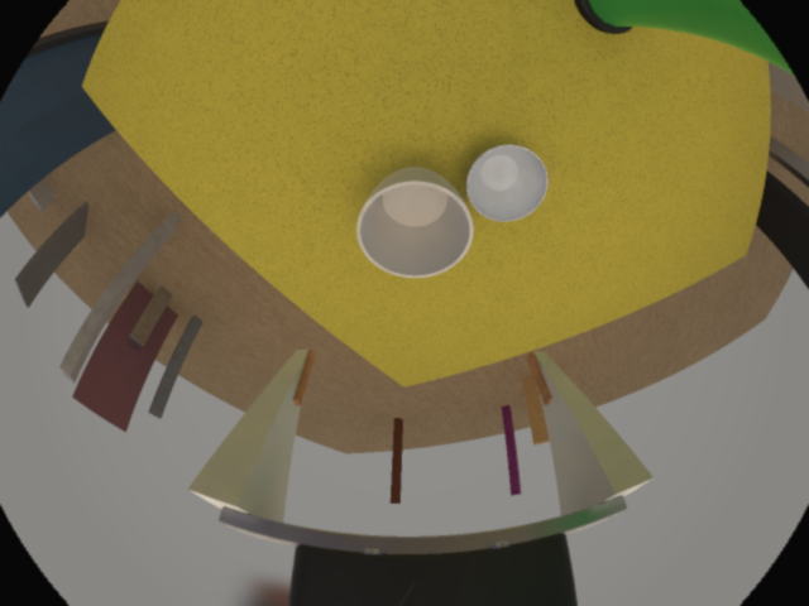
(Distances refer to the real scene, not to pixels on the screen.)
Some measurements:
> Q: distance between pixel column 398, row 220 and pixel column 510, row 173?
About 17.7 centimeters.
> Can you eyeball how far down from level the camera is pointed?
About 42°.
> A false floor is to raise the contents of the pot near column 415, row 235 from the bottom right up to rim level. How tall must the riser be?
About 9.3 centimeters.
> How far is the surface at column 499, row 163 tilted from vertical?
About 90°.
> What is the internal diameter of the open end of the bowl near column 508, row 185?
About 10.6 centimeters.
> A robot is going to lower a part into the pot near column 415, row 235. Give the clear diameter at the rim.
About 12.7 centimeters.
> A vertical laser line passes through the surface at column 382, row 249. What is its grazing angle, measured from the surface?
About 8°.
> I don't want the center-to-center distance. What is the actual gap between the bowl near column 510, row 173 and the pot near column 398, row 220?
About 1.1 centimeters.
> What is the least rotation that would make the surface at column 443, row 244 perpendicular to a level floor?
About 10°.
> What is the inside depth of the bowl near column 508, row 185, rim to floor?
About 4.3 centimeters.
